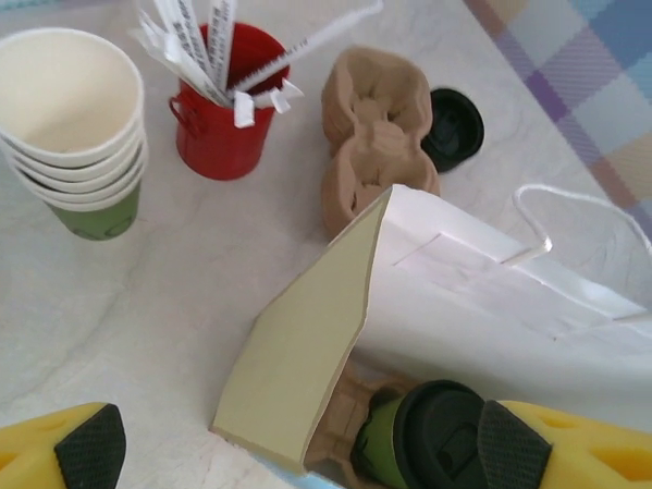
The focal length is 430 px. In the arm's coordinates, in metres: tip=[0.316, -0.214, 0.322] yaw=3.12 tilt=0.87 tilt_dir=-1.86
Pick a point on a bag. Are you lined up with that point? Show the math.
Bag: pixel (478, 316)
Spot straight below the gripper: (194, 429)
Offset right in the picture: about 0.138 m
Offset up in the picture: about 0.058 m
Picture right, in the arm's axes = (cos(yaw), sin(yaw)) = (cos(3.12), sin(3.12)) = (-1.000, 0.022)
Picture up, in the arm's axes = (-sin(yaw), cos(yaw)) = (-0.022, -1.000)
Move = offset right * picture right + offset up * picture up = 0.138 * (-1.000, 0.022) + 0.058 * (-0.022, -1.000) = (-0.139, -0.055) m
Goal = tip + move = (0.316, -0.214) + (-0.139, -0.055) = (0.177, -0.269) m
Distance to move = sqrt((-0.139)^2 + (-0.055)^2) = 0.149 m
Lined up (within 0.02 m)? 0.149 >= 0.02, so no
